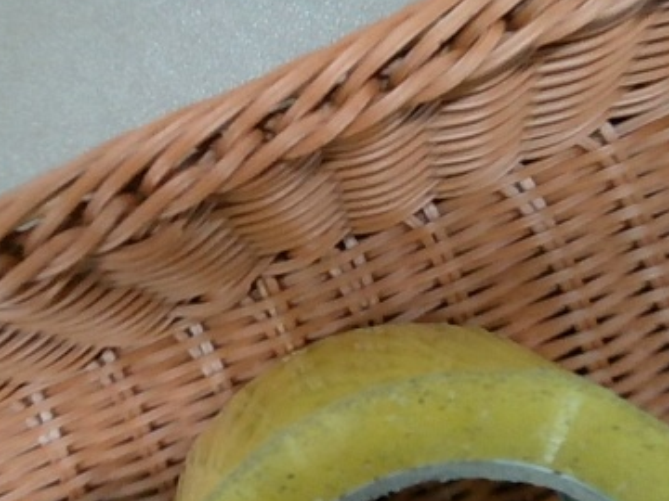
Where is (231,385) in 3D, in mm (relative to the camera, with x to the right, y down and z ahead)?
(-26, 33, 175)

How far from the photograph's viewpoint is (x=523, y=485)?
0.605 ft

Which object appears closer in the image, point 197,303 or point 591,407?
point 591,407

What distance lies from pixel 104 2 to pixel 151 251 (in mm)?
75

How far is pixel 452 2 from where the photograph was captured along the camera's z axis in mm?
116

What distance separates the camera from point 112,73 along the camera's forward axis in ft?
0.561

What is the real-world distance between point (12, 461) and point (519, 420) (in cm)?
12.8

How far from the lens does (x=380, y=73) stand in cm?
11.7

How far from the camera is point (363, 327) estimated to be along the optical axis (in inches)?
6.90

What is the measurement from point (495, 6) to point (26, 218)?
81mm

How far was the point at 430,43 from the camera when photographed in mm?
116

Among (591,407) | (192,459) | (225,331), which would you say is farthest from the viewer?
(225,331)

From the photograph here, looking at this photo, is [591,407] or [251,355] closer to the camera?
[591,407]

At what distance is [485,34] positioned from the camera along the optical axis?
0.118 metres

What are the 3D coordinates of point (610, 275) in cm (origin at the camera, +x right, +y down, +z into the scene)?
(6.5, 0.6, 18.0)

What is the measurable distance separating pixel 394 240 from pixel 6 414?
10.5 cm

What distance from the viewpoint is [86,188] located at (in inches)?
4.48

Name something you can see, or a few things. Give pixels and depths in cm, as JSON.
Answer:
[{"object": "tape", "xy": [389, 414], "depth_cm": 10.9}, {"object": "basket wall", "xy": [296, 154], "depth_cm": 11.7}]
